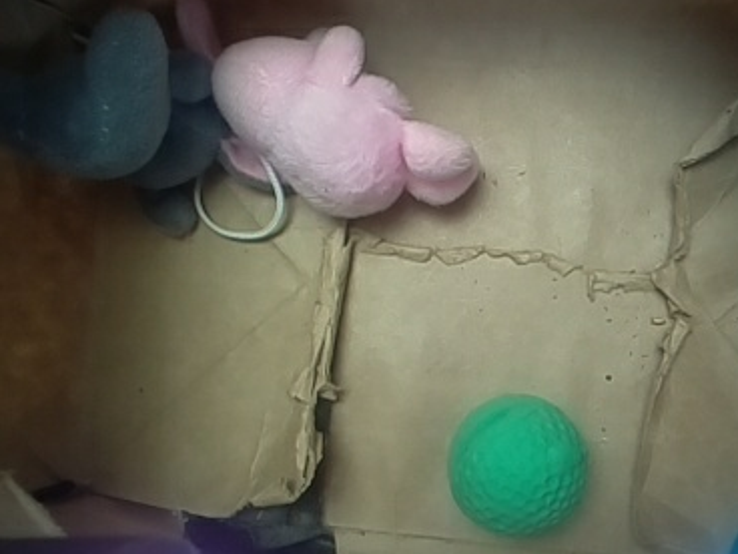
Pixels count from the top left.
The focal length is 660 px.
Operator: To pick up the ball, how wide is it across?
(A) 6.6 cm (B) 4.0 cm
Robot: (B) 4.0 cm
Operator: From the camera, how far is the ball?
(A) 57.3 cm (B) 32.8 cm (C) 18.8 cm
Robot: (C) 18.8 cm
